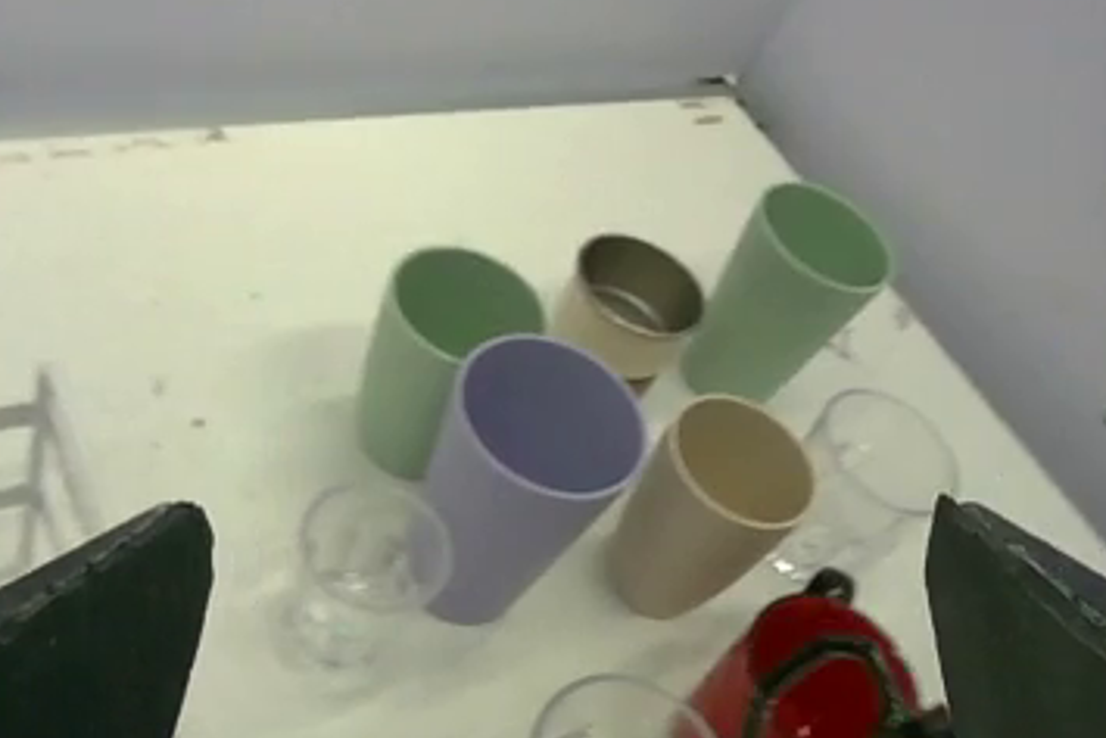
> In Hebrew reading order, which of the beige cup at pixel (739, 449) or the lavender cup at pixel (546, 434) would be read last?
the lavender cup
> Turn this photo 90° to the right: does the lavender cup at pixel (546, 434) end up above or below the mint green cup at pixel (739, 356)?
above
